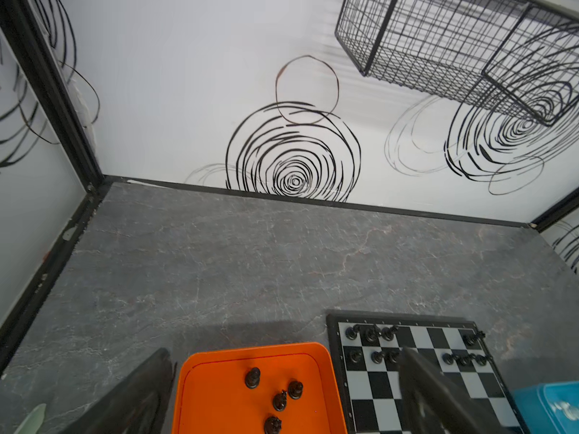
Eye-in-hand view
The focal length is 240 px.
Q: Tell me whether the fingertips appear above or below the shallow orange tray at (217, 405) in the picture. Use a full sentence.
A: The fingertips appear above the shallow orange tray at (217, 405) in the picture.
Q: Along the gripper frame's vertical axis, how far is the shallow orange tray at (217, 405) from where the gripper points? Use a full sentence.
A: For the arm to point straight at the shallow orange tray, its up/down shift in the gripper's own frame is 0.240 meters down.
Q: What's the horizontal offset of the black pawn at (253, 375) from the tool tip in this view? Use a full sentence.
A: To be in line with the black pawn at (253, 375), the fingertips should slide 0.040 meters to the left.
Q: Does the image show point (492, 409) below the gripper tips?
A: Yes.
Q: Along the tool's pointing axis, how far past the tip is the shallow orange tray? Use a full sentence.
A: To be level with the shallow orange tray, the gripper must still advance 0.114 meters.
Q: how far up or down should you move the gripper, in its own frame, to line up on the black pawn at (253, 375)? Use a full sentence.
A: In the gripper's own frame, the vertical correction needed to align with the black pawn at (253, 375) is 0.220 meters down.
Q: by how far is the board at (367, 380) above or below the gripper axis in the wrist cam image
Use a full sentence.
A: In the gripper frame, the vertical correction needed to align with the board at (367, 380) is 0.255 meters down.
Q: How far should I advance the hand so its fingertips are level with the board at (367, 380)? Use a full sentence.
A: Projected onto the approach axis, the distance from the fingertips to the board at (367, 380) comes to 0.150 meters.
